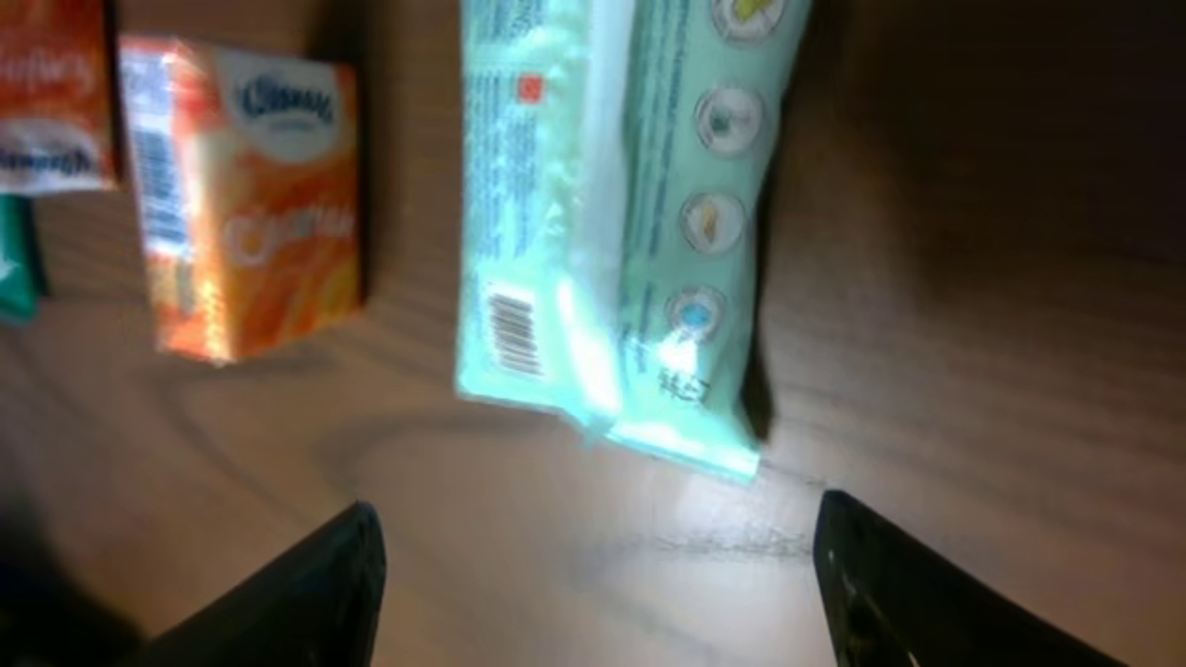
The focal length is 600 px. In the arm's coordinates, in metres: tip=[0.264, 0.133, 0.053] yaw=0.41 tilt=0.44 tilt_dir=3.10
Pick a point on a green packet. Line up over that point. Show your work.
Green packet: pixel (623, 89)
Going straight down, the gripper lands at: (673, 434)
Offset right in the picture ≈ -0.009 m
Offset up in the picture ≈ 0.074 m
Picture right, in the arm's axes = (cos(yaw), sin(yaw)) = (cos(0.41), sin(0.41)) = (0.917, 0.399)
Picture up, in the arm's axes = (-sin(yaw), cos(yaw)) = (-0.399, 0.917)
Move = offset right × picture right + offset up × picture up = -0.009 × (0.917, 0.399) + 0.074 × (-0.399, 0.917) = (-0.038, 0.064) m
New position = tip + move = (0.264, 0.133) + (-0.038, 0.064) = (0.226, 0.197) m
Length of the move = √((-0.038)² + 0.064²) = 0.074 m
Lined up before the move (within 0.02 m)? 0.074 ≥ 0.02, so no
